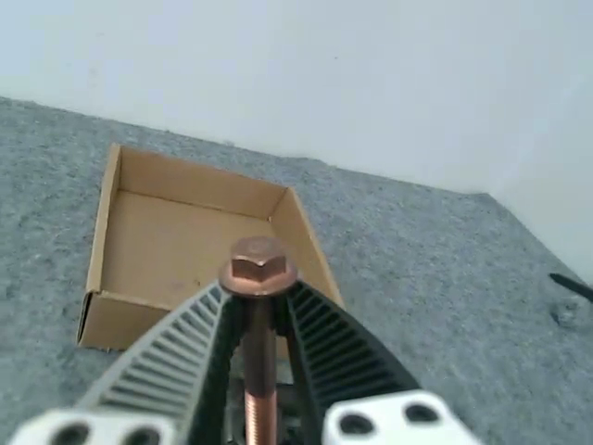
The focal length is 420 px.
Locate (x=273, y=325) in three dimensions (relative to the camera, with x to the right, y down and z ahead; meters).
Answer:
(-0.006, 0.030, 0.120)

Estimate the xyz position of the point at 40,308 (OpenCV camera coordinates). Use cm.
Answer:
(-17.3, 5.9, 28.5)

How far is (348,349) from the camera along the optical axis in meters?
0.092

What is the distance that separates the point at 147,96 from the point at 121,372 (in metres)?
0.486

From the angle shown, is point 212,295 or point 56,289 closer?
point 212,295

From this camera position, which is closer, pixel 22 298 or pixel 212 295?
pixel 212 295

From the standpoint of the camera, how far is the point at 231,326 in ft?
0.355

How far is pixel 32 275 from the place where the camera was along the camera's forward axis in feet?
0.994

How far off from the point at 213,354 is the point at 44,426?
1.28 inches

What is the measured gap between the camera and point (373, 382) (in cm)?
8.2

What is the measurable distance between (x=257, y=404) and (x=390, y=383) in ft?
0.238

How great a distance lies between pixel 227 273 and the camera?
11.6 centimetres

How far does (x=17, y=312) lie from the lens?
0.276 m

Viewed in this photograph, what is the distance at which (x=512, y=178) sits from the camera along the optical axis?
0.807m

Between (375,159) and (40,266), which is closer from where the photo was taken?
(40,266)

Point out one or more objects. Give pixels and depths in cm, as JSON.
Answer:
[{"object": "copper bolt", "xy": [258, 266], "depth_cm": 11.0}]

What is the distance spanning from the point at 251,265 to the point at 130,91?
18.26 inches

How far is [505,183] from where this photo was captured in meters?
0.810
